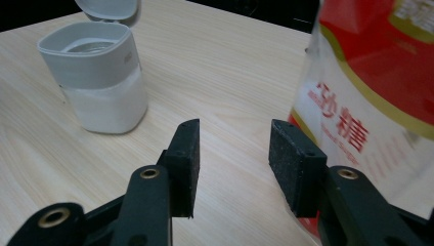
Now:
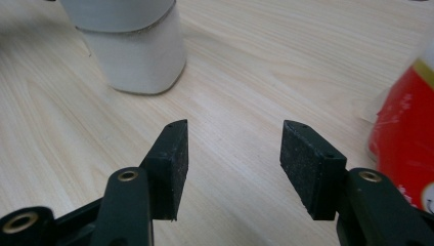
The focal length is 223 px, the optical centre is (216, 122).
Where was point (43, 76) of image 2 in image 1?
[20, 121]
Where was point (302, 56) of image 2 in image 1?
[238, 100]
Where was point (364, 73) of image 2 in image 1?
[281, 111]
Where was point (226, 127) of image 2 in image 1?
hidden
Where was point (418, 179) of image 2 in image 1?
hidden
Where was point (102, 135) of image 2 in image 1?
[77, 169]
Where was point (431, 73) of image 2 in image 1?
[297, 115]
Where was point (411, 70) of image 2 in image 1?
[291, 115]
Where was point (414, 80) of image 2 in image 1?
[291, 119]
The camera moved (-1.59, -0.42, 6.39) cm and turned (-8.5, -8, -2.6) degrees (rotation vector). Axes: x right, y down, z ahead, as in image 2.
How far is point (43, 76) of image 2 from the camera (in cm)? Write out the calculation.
Same point in image 1: (20, 121)
Lens distortion: small
Corrected for the turn = (20, 121) rotated by (8.5, 8, 2.6) degrees = (68, 82)
Disparity in x = 68 − 43 = 25 px
Pixels from centre = 68 − 216 = -148 px
Depth = (focal length × move right − pixels from centre × move ahead) ÷ disparity = (223 × (-1.59) − (-148) × 6.39) ÷ 25 = (-354.57 − (-945.72)) ÷ 25 = 591.15 ÷ 25 = 23.6 cm
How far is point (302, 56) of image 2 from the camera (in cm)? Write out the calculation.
Same point in image 1: (238, 100)
Lens distortion: small
Corrected for the turn = (238, 100) rotated by (8.5, 8, 2.6) degrees = (273, 67)
Disparity in x = 273 − 302 = -29 px
Pixels from centre = 273 − 216 = 57 px
Depth = (focal length × move right − pixels from centre × move ahead) ÷ disparity = (223 × (-1.59) − 57 × 6.39) ÷ (-29) = (-354.57 − 364.23) ÷ (-29) = -718.8 ÷ (-29) = 24.8 cm
